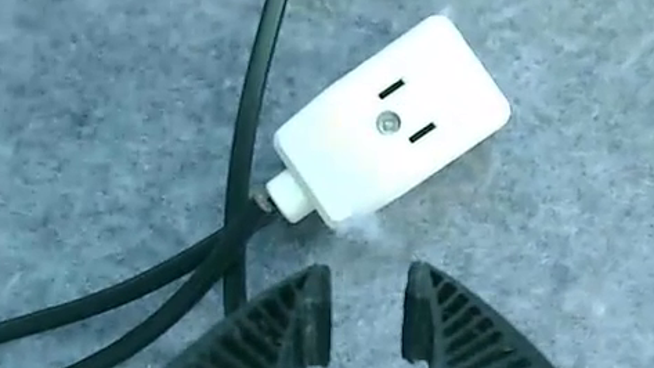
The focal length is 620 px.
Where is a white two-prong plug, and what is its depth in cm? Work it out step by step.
Pixel: (421, 103)
Opposite edges: (275, 205), (479, 62)
Size in the image = √((479 - 275)² + (205 - 62)²) = 249 px
True size ≈ 5.5 cm
Distance from the camera = focal length × true size / size in the image = 620 × 5.5 / 249 = 13.7 cm
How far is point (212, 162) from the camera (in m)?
0.155
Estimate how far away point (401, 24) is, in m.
0.156
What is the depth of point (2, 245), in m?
0.154
